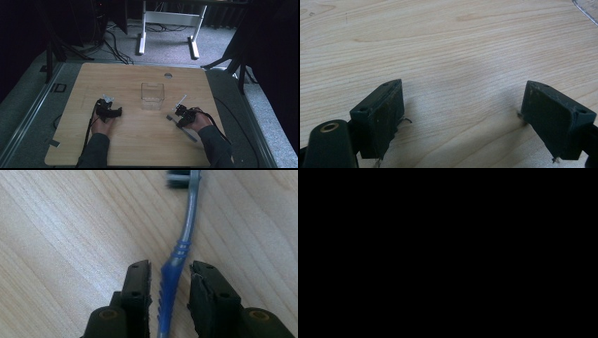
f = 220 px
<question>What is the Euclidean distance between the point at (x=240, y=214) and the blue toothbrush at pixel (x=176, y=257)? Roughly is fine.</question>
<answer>43 millimeters.</answer>
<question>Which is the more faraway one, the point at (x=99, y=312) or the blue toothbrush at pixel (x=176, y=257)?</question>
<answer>The blue toothbrush at pixel (x=176, y=257).</answer>
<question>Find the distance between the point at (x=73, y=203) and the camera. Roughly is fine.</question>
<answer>126 millimeters.</answer>
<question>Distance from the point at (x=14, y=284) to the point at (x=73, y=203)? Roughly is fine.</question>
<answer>59 millimeters.</answer>
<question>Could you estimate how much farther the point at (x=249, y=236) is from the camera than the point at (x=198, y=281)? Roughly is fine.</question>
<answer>36 millimeters.</answer>
